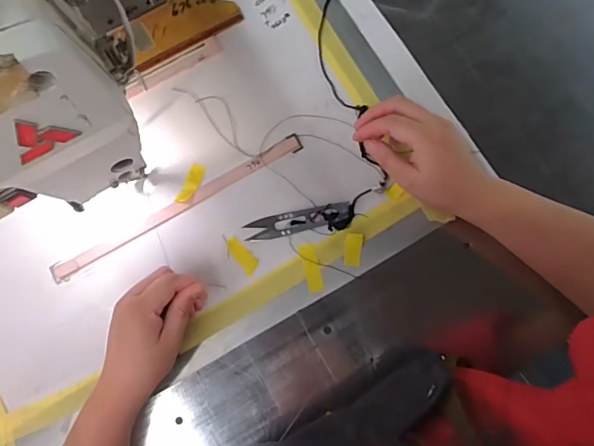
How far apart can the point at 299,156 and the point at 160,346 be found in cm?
22.4

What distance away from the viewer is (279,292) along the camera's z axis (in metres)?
0.448

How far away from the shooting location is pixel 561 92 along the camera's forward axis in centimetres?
48.7

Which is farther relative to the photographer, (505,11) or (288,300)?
(505,11)

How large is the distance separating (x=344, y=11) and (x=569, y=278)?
1.150 feet

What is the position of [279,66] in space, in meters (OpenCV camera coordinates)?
(-0.018, -0.165, 0.490)

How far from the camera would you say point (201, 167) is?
0.471m

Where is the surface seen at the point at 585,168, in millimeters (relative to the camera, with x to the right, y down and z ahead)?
(294, -56, 473)

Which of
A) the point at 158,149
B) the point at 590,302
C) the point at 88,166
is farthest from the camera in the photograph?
the point at 158,149

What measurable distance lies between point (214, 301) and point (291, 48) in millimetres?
275

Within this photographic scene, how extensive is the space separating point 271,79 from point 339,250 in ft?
0.634

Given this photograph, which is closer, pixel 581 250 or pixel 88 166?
pixel 88 166

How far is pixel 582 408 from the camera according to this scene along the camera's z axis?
0.833ft

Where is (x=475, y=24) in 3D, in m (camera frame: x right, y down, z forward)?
(0.192, -0.215, 0.501)

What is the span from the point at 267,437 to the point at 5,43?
367mm

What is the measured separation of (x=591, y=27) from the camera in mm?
483

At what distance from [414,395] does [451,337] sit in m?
0.243

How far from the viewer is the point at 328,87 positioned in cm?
48.5

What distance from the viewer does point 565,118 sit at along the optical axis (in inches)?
19.16

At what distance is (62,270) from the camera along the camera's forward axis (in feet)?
1.481

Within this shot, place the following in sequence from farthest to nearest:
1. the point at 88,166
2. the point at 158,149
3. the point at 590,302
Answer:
the point at 158,149 → the point at 590,302 → the point at 88,166

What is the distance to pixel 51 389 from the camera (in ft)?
1.428
